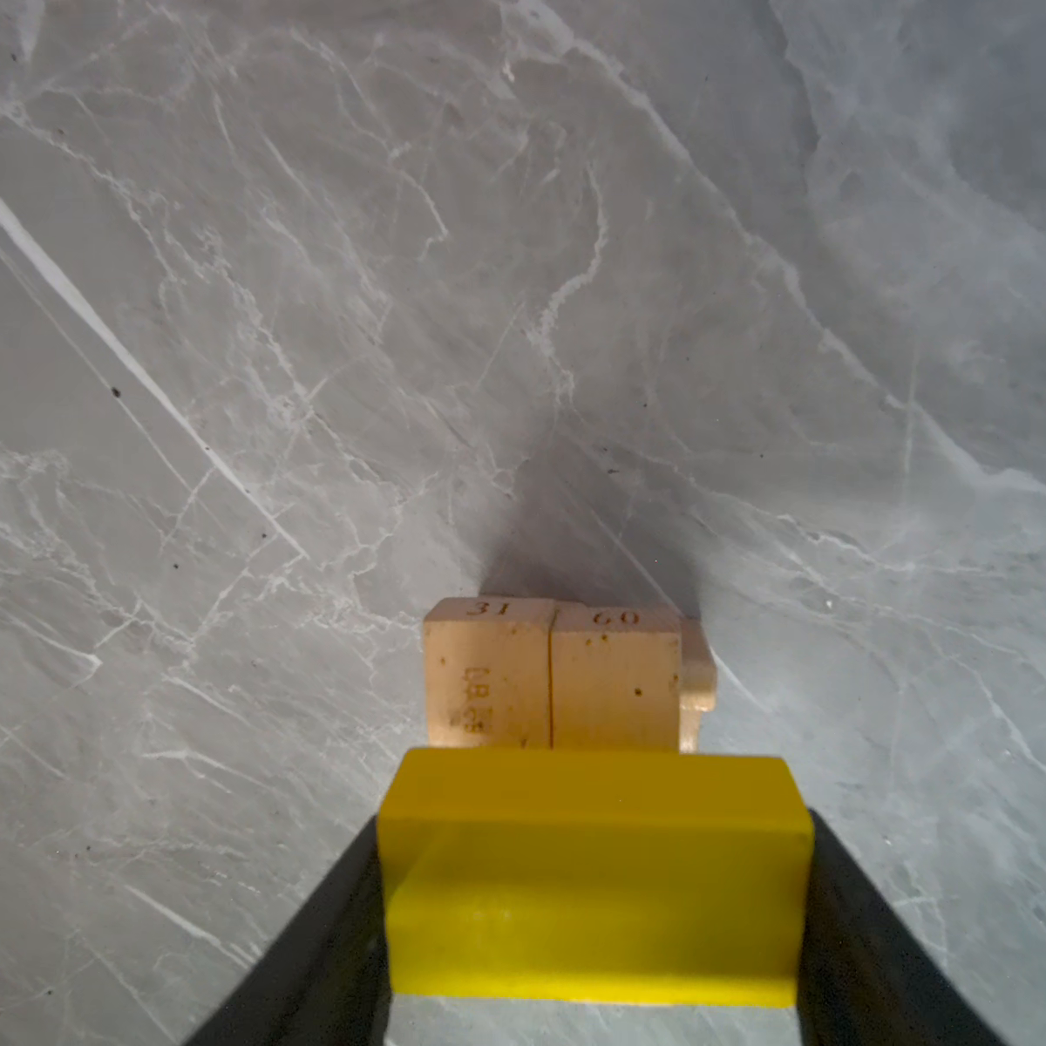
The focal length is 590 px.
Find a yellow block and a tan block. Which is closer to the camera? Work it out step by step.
Yellow block: at (592, 877), depth ≈ 8.0 cm
Tan block: at (487, 634), depth ≈ 10.8 cm
Depths: 8.0 < 10.8
Answer: yellow block
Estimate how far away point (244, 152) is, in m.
0.14
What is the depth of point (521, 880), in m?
0.08
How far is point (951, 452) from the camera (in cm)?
14.5
